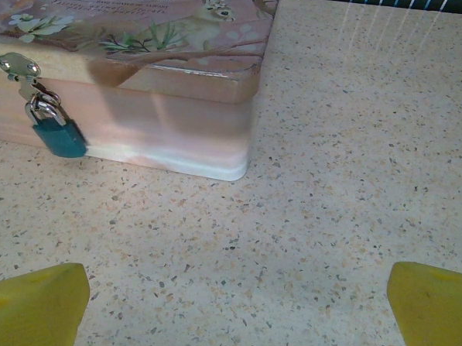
Question: Fingertips to the hasp near (18, 68): how far?
[1] 225 millimeters
[2] 155 millimeters
Answer: [2]

Question: am I lined up on the padlock near (57, 132) to within 50 millimeters
[1] No
[2] Yes
Answer: [1]

Question: What left-right shift would put the TCP in line with the pink illustrated tin near (162, 62)?
[1] 35 millimeters right
[2] 35 millimeters left
Answer: [2]

Question: To aim at the pink illustrated tin near (162, 62), must I shift up or down in what my camera sees?
[1] down
[2] up
Answer: [2]

Question: What's the forward offset of the pink illustrated tin near (162, 62) from the fingertips along the tool axis?
[1] 81 millimeters
[2] 45 millimeters
Answer: [1]

